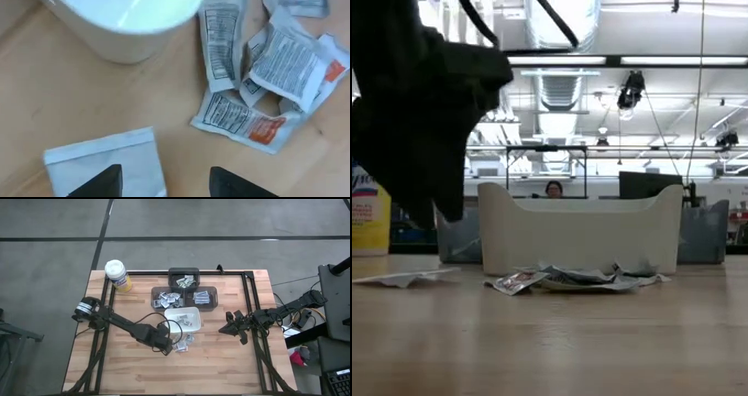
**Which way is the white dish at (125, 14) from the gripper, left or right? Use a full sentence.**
Relative to the gripper, the white dish at (125, 14) is on the left.

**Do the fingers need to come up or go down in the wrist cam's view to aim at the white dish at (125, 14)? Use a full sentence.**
For the jaws to point directly at the white dish at (125, 14), the camera frame direction is up.

